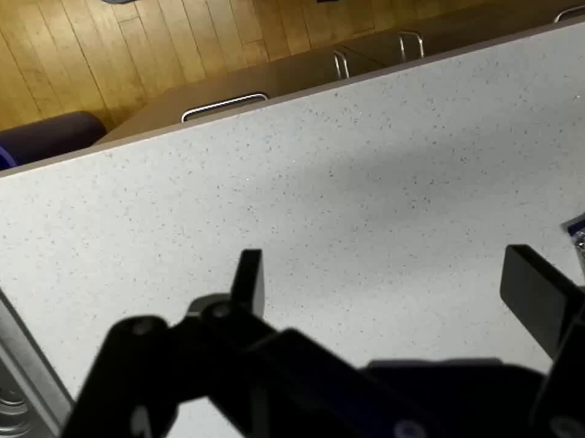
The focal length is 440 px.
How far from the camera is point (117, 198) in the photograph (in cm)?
42.8

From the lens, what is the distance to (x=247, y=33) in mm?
1200

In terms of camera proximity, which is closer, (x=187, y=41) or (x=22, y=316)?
(x=22, y=316)

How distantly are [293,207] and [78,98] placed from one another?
106.2cm

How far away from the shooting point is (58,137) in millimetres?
1098

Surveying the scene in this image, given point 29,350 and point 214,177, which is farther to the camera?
point 29,350

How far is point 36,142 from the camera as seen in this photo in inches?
40.86

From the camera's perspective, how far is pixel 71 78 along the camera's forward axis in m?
1.231

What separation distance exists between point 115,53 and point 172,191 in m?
0.960

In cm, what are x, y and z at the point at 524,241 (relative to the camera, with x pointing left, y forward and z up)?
(-24.5, 46.8, -2.4)

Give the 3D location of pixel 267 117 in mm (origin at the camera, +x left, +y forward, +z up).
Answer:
(22, 401, 92)

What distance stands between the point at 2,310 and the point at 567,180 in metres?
0.597

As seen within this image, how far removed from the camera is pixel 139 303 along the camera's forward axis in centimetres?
47.8

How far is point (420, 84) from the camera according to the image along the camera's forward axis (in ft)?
1.294

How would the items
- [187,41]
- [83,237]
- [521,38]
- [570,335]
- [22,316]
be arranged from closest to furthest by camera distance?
[570,335] < [521,38] < [83,237] < [22,316] < [187,41]

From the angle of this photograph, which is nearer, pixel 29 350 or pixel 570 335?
pixel 570 335

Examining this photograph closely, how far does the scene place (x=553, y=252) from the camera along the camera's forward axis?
1.559 feet

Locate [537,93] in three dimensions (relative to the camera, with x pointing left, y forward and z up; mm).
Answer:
(-224, 402, 115)

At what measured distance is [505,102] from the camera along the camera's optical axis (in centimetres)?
40.4

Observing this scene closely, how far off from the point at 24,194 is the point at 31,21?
995 mm

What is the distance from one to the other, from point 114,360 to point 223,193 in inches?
13.41

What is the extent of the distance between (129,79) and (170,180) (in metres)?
0.949

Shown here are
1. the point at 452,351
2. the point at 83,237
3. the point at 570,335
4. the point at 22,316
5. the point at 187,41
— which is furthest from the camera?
the point at 187,41
